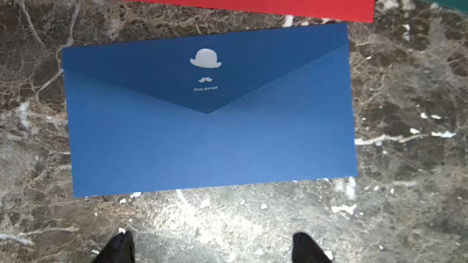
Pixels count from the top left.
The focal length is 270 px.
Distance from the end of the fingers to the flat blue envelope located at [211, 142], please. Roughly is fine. About 4 in.
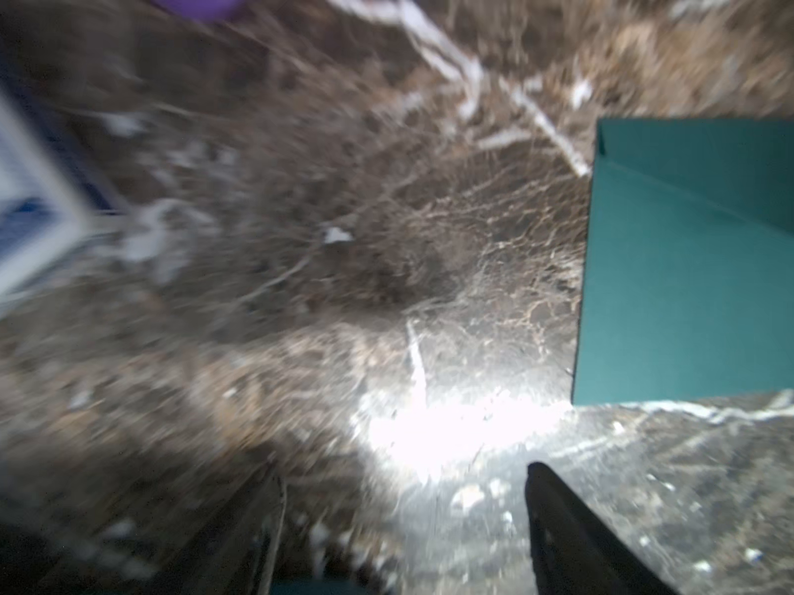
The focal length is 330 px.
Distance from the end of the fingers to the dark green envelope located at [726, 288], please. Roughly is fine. About 6 in.
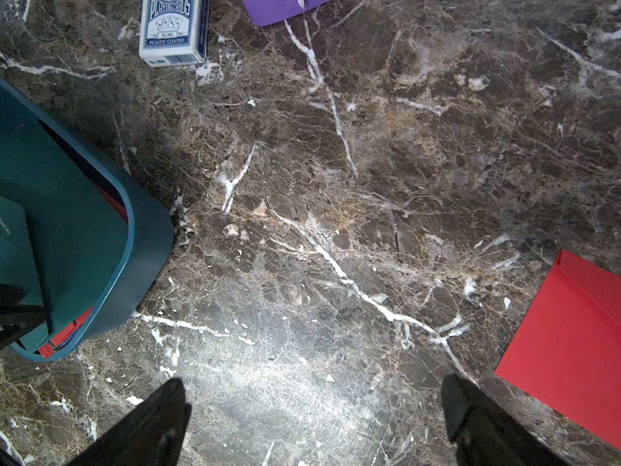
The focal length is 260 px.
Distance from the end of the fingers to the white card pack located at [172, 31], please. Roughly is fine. About 13 in.
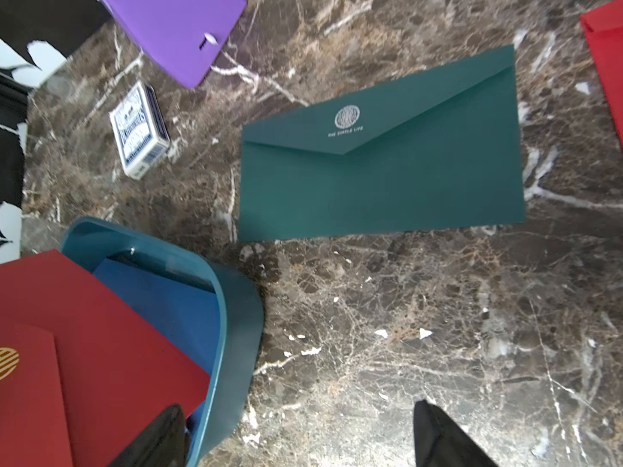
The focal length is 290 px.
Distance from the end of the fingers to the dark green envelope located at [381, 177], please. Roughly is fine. About 7 in.
